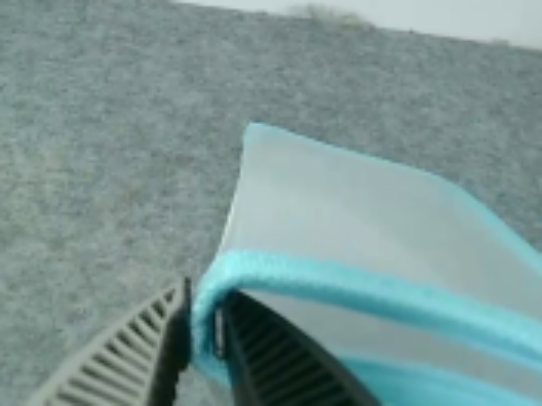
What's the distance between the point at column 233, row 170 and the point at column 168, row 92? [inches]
3.8
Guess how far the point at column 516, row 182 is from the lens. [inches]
13.7
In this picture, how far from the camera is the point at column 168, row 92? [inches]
15.0
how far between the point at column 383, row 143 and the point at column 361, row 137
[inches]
0.6
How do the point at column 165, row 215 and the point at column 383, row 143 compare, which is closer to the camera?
point at column 165, row 215
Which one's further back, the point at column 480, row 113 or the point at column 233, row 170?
point at column 480, row 113
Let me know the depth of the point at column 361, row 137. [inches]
14.5
